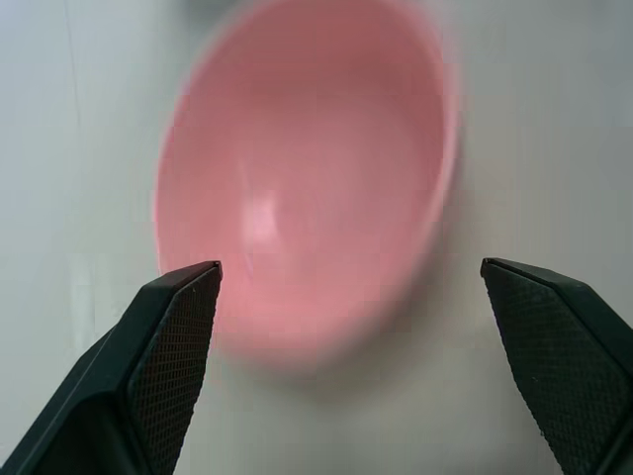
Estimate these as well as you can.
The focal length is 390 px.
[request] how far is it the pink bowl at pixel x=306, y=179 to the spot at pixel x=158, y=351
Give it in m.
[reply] Best guess: 0.139 m.
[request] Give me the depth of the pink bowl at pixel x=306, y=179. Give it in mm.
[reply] 194 mm, roughly.
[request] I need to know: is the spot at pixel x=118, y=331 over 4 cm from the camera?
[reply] Yep.
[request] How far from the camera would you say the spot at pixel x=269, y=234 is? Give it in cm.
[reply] Somewhere near 20.0 cm.
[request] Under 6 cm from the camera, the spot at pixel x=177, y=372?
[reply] Nope.
